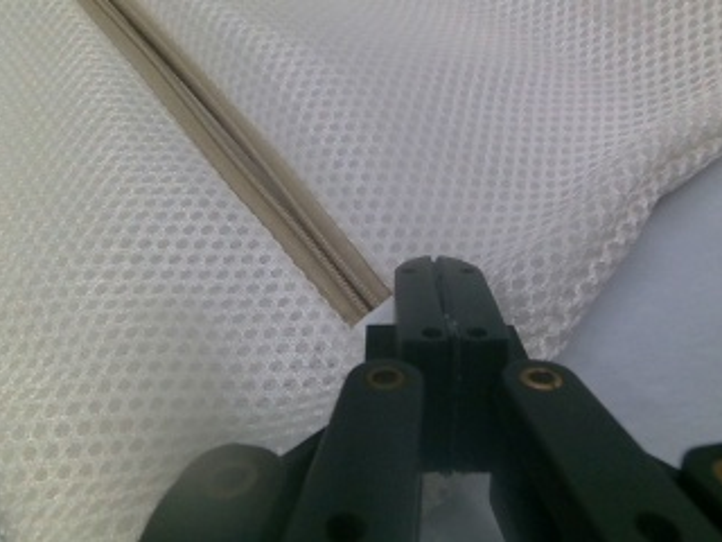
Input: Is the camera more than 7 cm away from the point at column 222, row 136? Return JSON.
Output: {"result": true}
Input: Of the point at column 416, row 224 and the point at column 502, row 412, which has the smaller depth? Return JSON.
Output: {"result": "point at column 502, row 412"}
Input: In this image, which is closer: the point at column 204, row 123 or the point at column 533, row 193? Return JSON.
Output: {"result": "point at column 533, row 193"}
